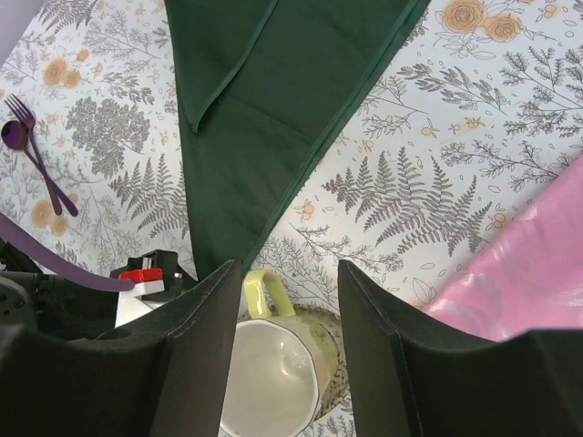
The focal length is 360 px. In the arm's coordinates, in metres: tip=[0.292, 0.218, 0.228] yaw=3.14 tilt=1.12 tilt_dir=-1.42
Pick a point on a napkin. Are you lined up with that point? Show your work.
Napkin: pixel (521, 286)
Spot straight below the gripper: (358, 287)
Error right in the image ≈ 0.134 m
Error up in the image ≈ -0.002 m
Image right, in the arm's axes = (cos(yaw), sin(yaw)) = (cos(3.14), sin(3.14)) = (-1.000, 0.002)
Image up, in the arm's axes = (-sin(yaw), cos(yaw)) = (-0.002, -1.000)
Move = error right × image right + error up × image up = 0.134 × (-1.000, 0.002) + (-0.002) × (-0.002, -1.000) = (-0.134, 0.002) m
Goal = tip + move = (0.292, 0.218) + (-0.134, 0.002) = (0.158, 0.220) m
Length of the move = √((-0.134)² + 0.002²) = 0.134 m
Lined up (within 0.02 m)? 0.134 ≥ 0.02, so no
